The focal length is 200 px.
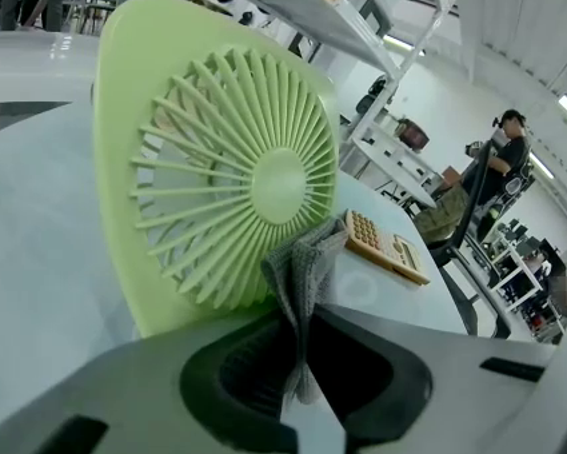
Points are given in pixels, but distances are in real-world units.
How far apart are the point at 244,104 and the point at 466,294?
128.0 cm

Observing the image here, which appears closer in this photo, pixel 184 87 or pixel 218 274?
pixel 184 87

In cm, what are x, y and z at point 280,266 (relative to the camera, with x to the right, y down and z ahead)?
(-0.1, 1.8, 9.2)

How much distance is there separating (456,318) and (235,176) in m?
0.361

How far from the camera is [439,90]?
2882 millimetres

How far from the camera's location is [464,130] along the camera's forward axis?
9.269 feet

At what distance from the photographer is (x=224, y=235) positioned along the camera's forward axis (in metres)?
0.074

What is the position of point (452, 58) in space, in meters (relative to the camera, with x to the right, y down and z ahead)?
(3.359, -3.270, 2.373)

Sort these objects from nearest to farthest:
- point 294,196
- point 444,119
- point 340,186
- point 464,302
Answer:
1. point 294,196
2. point 340,186
3. point 464,302
4. point 444,119

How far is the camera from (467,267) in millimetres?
466

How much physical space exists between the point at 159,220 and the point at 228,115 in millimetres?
44

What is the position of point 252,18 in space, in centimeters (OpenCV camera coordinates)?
(-63.8, -381.3, 256.5)

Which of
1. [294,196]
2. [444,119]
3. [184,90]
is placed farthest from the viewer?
[444,119]

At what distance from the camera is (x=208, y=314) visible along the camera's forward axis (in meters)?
0.091

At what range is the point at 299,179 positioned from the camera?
9.9 centimetres

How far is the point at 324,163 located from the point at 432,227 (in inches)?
78.41

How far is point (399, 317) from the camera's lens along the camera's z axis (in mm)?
196

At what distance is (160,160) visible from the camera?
0.064 metres

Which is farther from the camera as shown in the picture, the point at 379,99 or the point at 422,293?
the point at 379,99

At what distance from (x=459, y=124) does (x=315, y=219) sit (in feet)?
15.896

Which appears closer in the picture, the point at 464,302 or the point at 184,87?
the point at 184,87

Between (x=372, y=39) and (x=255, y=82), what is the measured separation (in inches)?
29.78

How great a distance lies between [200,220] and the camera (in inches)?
2.90
